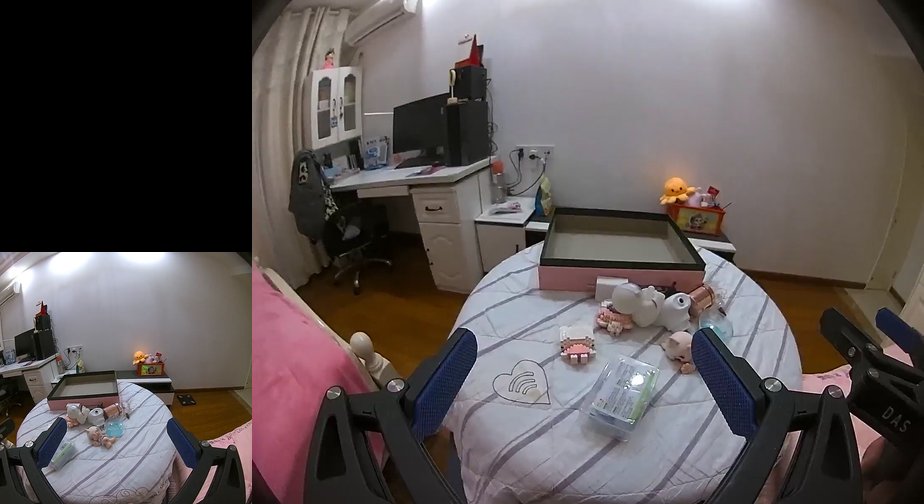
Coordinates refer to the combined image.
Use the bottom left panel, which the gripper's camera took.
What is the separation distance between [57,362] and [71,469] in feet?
5.092

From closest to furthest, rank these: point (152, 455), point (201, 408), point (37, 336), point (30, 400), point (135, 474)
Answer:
point (135, 474), point (152, 455), point (37, 336), point (201, 408), point (30, 400)

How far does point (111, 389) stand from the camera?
54.0 centimetres

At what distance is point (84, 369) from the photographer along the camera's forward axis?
163.7cm

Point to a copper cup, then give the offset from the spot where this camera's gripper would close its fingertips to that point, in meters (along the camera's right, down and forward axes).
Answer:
(112, 409), offset (-0.031, 0.053, 0.235)

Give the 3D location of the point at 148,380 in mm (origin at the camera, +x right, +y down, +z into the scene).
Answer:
(262, 24, 1348)

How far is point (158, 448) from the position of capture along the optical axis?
25.5 centimetres

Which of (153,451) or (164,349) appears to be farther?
(164,349)

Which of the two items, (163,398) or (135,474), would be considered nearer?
(135,474)

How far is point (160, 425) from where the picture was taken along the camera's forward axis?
331 mm

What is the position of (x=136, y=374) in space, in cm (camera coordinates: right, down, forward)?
(13.7, -4.8, 151.7)

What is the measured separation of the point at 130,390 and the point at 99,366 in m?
1.185

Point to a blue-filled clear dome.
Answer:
(114,427)

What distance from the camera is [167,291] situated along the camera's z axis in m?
1.229

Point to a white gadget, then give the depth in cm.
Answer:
(96, 416), 32.6 cm

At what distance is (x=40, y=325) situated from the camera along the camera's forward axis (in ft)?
3.592

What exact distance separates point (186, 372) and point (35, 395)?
85.22 inches

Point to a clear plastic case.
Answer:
[63,451]

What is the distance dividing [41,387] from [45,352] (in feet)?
1.468

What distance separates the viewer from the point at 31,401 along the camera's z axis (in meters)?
1.584

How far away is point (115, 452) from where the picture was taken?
253 mm

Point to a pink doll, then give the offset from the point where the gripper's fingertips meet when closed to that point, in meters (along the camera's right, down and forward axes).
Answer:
(101, 436), offset (-0.052, 0.105, 0.149)

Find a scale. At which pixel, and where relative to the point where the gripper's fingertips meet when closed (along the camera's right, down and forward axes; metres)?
(186, 400), offset (0.913, 0.276, 1.465)
